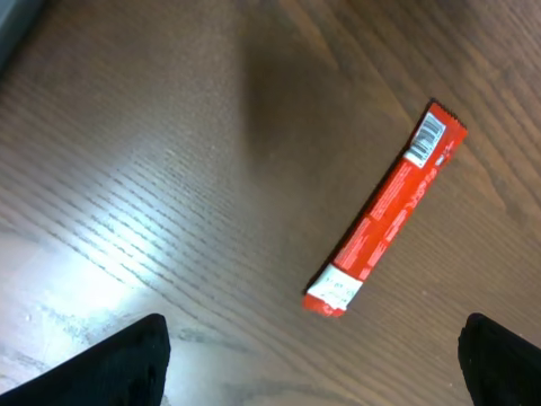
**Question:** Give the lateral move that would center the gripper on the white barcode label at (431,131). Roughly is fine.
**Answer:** Right 8 cm.

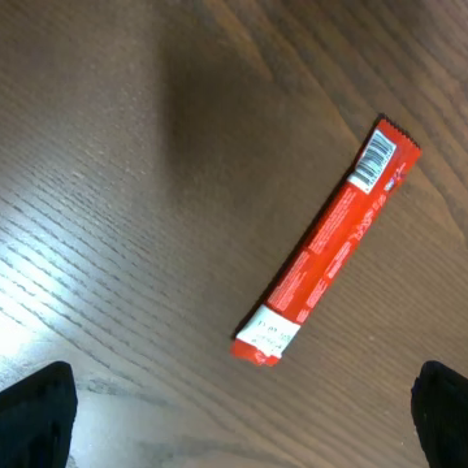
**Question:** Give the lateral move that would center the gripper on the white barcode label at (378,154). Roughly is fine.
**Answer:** Right 8 cm.

